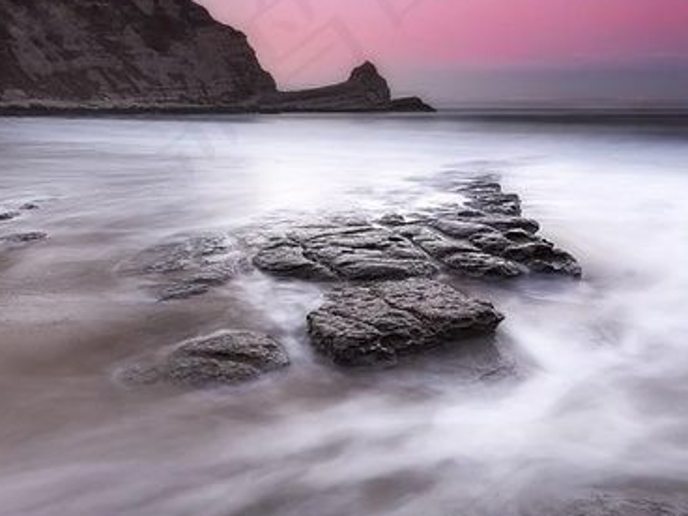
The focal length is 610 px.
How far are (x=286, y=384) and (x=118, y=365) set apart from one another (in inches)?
35.4

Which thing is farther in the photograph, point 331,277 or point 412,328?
point 331,277

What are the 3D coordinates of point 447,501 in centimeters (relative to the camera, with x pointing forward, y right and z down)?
(225, 37, 86)

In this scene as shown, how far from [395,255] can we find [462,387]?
6.56ft

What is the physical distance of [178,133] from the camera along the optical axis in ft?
103

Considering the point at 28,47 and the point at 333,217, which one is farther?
the point at 28,47

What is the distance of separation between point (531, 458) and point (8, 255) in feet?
15.4

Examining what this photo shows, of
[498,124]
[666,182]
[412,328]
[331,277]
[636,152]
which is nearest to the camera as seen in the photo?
[412,328]

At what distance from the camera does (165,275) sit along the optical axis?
15.9 ft

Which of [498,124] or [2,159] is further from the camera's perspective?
[498,124]

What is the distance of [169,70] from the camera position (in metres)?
73.9

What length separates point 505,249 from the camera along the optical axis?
5355 mm

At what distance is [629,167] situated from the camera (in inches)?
659

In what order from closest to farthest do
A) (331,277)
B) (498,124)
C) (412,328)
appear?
(412,328)
(331,277)
(498,124)

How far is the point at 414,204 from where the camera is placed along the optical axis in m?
8.52

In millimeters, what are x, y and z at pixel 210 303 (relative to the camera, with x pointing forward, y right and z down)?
(4128, -898, 294)

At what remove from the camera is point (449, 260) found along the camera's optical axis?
5001 mm

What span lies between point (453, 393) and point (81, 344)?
2066mm

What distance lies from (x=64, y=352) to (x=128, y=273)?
1.59 m

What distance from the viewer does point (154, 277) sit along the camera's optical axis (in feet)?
15.7

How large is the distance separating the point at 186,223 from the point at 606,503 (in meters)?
5.74

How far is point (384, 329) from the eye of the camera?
11.1ft

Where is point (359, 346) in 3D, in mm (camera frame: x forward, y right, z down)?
(3271, 85, 458)
